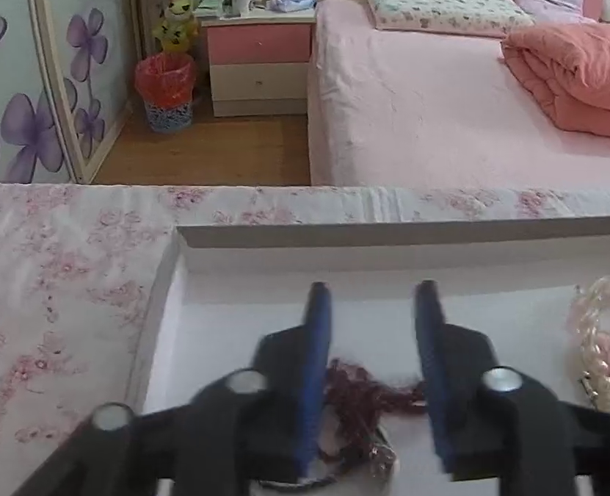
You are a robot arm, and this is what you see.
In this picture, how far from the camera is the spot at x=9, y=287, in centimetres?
24.6 cm

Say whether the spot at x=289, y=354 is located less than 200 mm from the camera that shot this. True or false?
true

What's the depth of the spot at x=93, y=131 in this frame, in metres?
1.612 m

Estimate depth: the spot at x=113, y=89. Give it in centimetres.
175.0 cm

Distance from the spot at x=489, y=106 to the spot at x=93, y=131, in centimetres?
144.0 cm

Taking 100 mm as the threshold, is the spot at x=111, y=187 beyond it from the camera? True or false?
true

